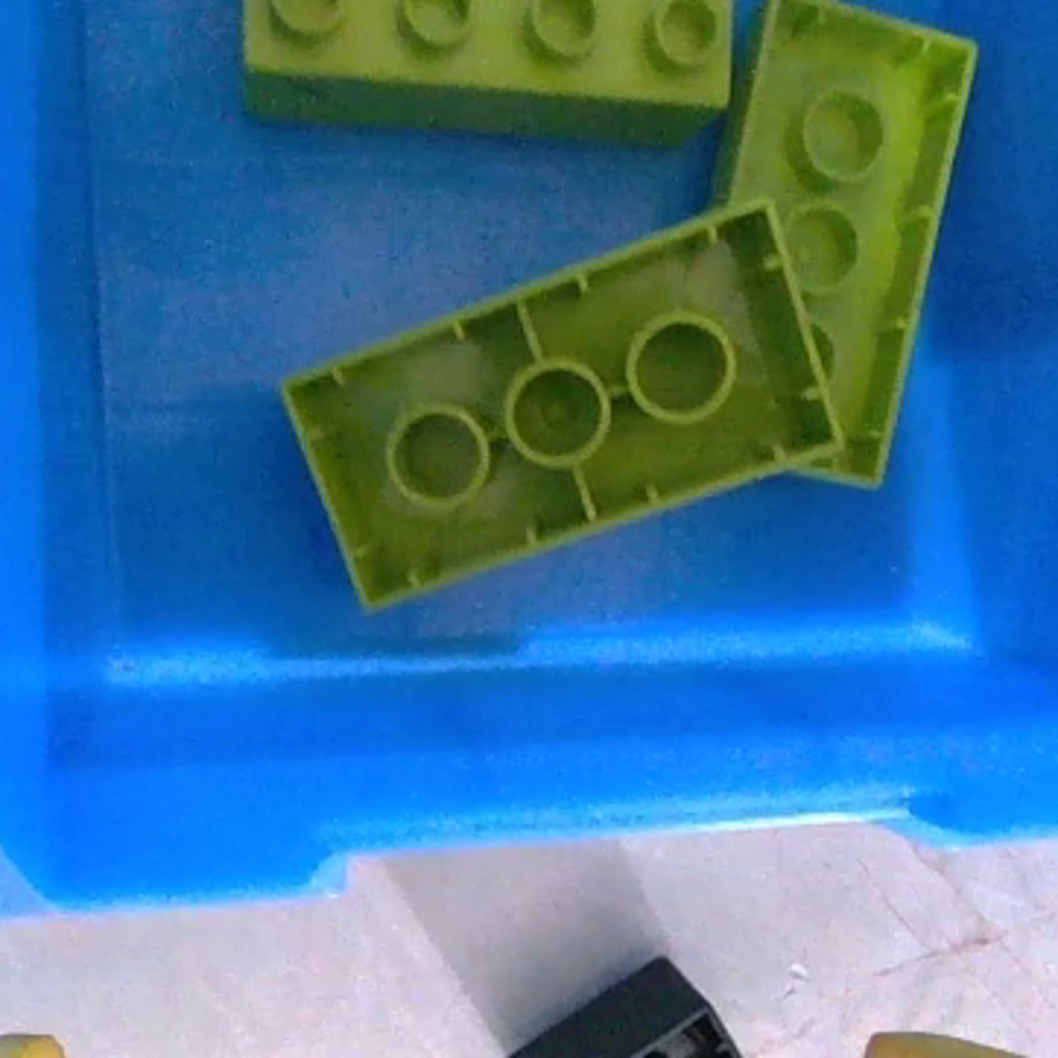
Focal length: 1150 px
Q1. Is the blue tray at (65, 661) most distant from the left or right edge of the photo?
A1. Right.

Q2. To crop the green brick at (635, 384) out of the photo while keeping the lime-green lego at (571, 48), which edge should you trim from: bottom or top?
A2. Bottom.

